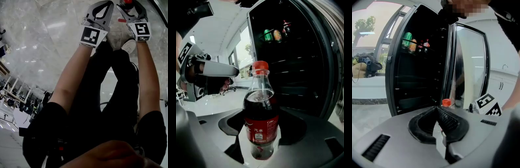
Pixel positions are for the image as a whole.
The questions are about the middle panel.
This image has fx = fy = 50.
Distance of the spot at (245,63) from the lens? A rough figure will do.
1.8 metres
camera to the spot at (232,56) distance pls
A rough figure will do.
2.2 metres
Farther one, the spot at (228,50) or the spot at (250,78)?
The spot at (228,50)
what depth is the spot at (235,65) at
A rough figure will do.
2.2 metres
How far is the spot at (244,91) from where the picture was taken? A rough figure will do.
1.4 metres
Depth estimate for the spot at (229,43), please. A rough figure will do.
2.0 metres
